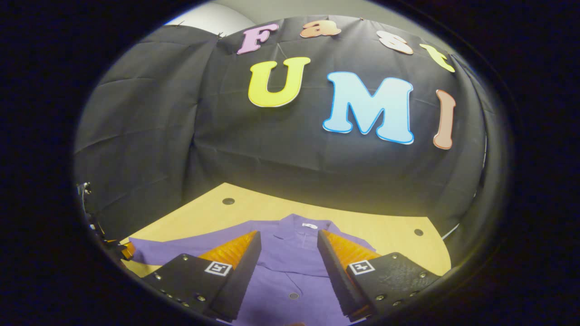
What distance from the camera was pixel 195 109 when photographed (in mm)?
752

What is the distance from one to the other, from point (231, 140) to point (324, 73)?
568 mm

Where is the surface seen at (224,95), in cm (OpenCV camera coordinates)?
(-36.2, -44.6, 64.7)

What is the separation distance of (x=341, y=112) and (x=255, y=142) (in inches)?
15.64

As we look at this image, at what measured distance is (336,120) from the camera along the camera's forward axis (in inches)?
19.92

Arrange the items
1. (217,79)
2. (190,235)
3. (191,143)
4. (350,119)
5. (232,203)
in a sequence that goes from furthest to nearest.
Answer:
(191,143) > (217,79) > (232,203) > (350,119) > (190,235)

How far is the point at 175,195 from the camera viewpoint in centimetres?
80.9

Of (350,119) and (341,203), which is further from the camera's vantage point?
(341,203)

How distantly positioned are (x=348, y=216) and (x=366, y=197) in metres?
0.116

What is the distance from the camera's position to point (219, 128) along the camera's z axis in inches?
27.37

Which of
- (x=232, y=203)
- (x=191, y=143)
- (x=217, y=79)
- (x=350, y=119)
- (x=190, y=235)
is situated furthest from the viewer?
(x=191, y=143)

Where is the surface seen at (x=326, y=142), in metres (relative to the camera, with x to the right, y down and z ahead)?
(0.136, -0.105, 0.542)

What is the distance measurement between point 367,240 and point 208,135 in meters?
0.957

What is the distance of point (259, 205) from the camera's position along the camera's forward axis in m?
0.570

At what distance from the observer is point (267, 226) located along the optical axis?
432 millimetres

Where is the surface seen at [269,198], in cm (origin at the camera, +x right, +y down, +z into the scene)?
(-9.4, 16.0, 63.9)

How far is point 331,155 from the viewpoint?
1.792ft

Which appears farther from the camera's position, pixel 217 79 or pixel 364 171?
pixel 217 79

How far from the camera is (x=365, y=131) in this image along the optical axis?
47.1cm

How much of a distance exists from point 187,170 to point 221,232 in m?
0.693

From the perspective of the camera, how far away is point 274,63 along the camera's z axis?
1.731 ft

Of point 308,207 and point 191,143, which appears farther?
point 191,143

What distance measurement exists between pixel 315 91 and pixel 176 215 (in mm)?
777
